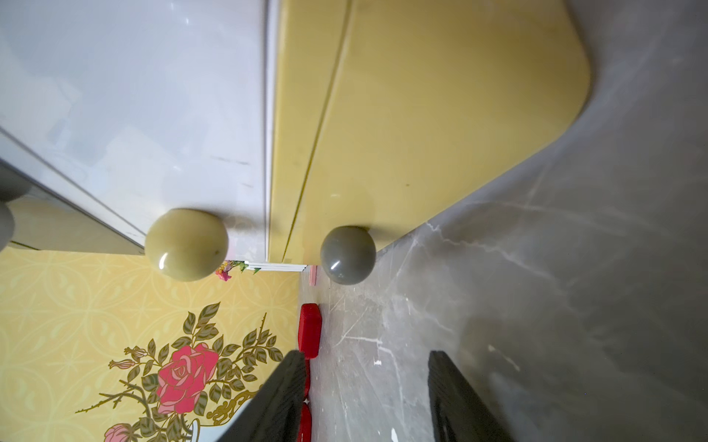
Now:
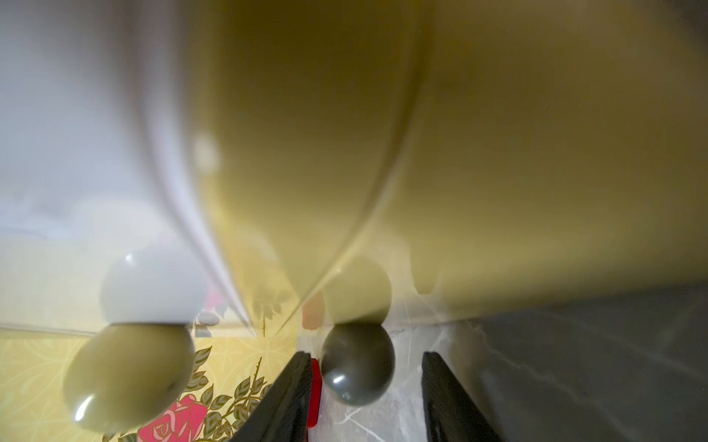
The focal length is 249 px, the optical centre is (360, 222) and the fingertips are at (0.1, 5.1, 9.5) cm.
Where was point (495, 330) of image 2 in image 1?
[446, 225]
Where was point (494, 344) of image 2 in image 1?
[446, 234]
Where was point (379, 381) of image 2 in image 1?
[364, 266]
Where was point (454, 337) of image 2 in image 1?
[421, 241]
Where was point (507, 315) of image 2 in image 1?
[455, 212]
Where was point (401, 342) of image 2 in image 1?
[385, 261]
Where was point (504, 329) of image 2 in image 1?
[452, 222]
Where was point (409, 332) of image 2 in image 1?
[391, 249]
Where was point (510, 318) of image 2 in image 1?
[456, 213]
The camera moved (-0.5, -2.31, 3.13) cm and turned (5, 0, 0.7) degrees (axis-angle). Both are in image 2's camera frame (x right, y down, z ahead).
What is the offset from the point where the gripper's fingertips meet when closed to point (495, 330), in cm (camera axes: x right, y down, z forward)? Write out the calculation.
Same point in image 1: (446, 225)
Lens distortion: small, but non-square pixels can throw off triangulation
Estimated depth: about 8.4 cm
Right of the camera: about 4.6 cm
Down from the camera: about 3.4 cm
Offset = (right, down, depth) - fingertips = (4.6, 3.4, 8.4) - (0.1, 5.1, 9.5) = (4.5, -1.7, -1.1) cm
Is that point where the fingertips would close? no
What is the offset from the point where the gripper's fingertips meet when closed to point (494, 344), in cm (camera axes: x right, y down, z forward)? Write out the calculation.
Same point in image 1: (446, 234)
Lens distortion: small, but non-square pixels can throw off triangulation
Estimated depth: about 8.3 cm
Right of the camera: about 4.5 cm
Down from the camera: about 3.8 cm
Offset = (right, down, depth) - fingertips = (4.5, 3.8, 8.3) - (0.1, 5.1, 9.5) = (4.4, -1.3, -1.2) cm
Is that point where the fingertips would close? maybe
